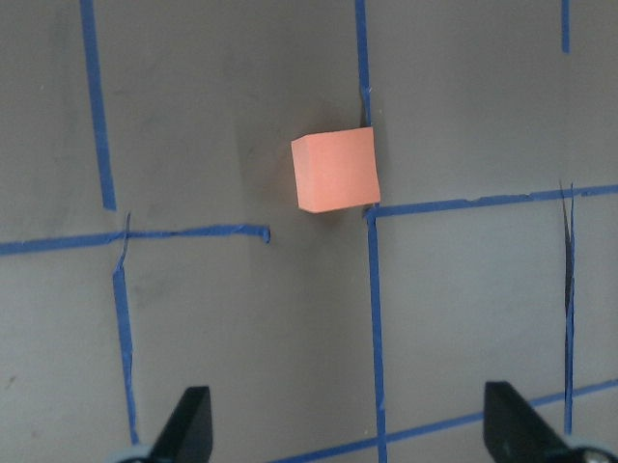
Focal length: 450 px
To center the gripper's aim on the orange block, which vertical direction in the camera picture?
up
